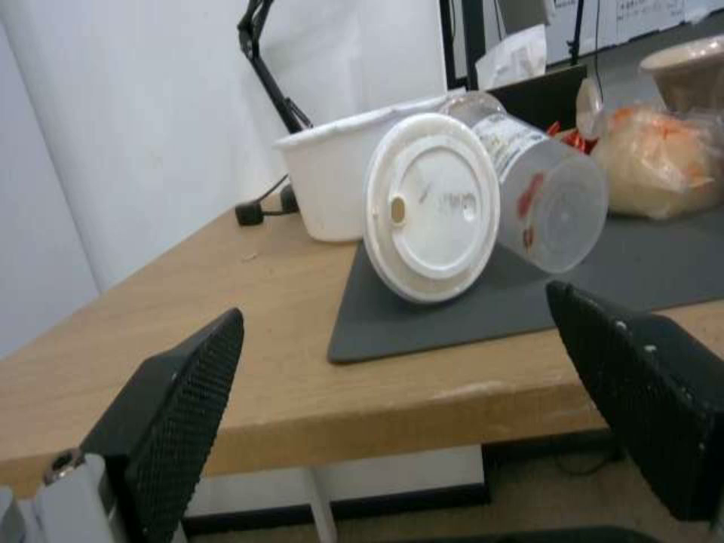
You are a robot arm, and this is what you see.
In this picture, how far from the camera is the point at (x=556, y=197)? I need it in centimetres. 21.7 centimetres
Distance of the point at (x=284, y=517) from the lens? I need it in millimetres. 1105 millimetres
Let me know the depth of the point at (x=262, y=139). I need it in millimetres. 806 millimetres
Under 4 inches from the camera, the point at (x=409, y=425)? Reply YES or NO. NO
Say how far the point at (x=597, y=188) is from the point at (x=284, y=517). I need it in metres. 1.120 metres
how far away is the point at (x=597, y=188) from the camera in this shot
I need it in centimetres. 22.1 centimetres
